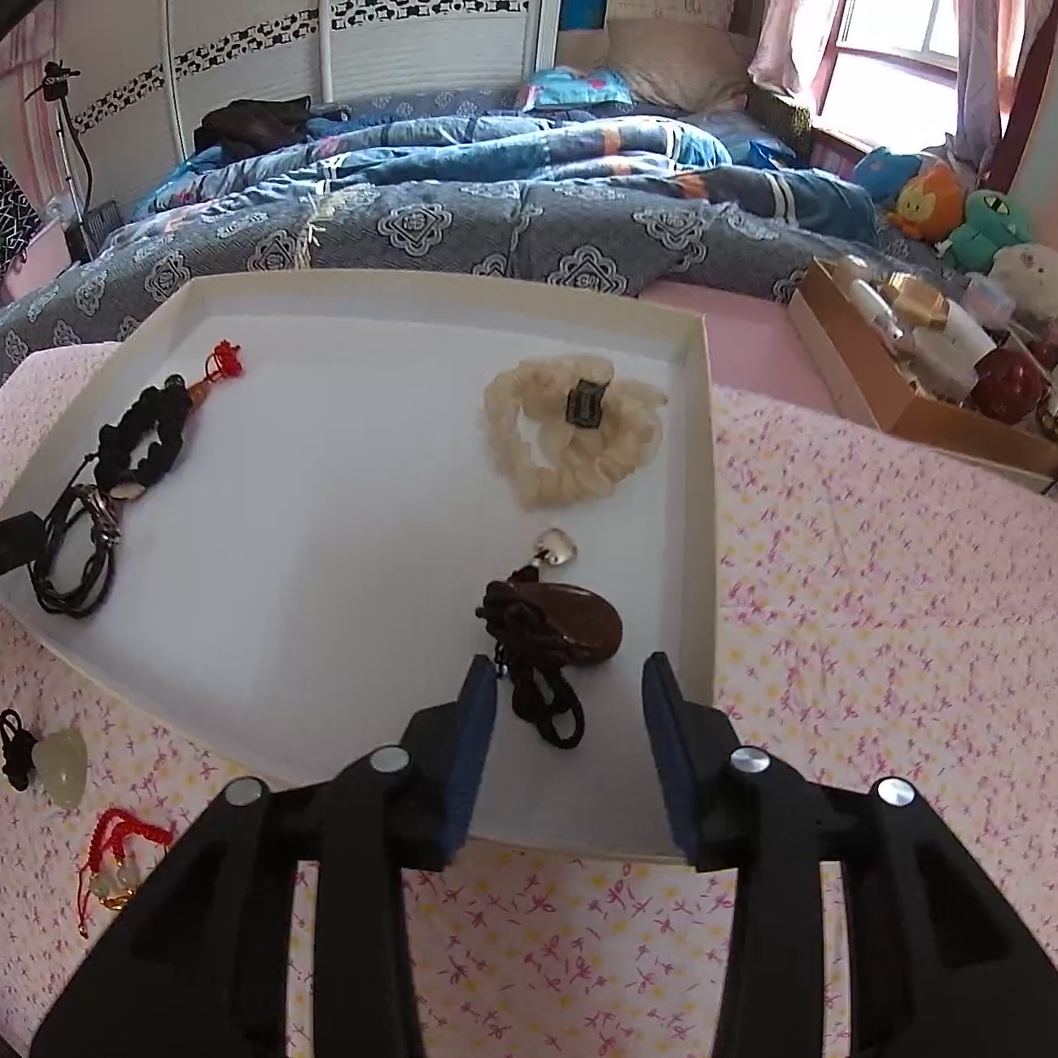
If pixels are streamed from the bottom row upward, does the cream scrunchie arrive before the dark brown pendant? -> no
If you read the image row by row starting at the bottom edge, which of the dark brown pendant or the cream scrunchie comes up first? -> the dark brown pendant
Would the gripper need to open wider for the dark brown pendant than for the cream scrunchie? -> no
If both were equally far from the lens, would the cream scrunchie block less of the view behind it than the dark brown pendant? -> no
